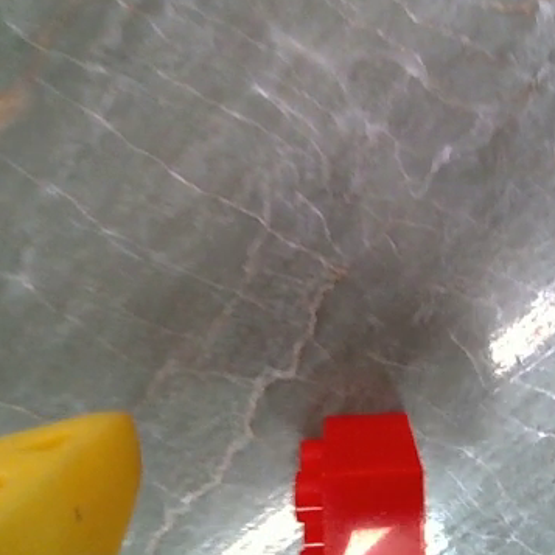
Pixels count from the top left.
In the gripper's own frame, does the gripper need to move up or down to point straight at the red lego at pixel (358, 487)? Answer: down
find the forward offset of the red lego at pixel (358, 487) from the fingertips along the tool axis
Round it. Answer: 1 cm
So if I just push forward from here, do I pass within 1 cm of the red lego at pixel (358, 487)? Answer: no
